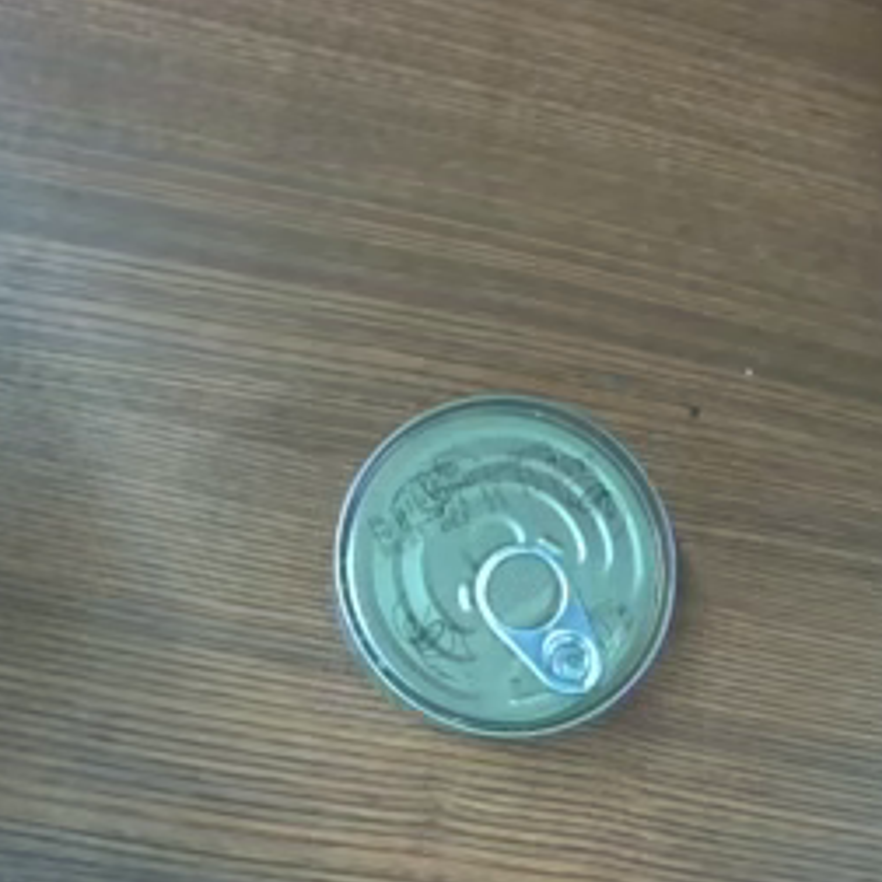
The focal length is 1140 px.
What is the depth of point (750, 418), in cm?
30.3
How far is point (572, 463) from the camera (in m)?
0.26
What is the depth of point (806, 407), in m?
0.31
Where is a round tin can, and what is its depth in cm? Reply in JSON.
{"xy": [502, 540], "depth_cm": 25.1}
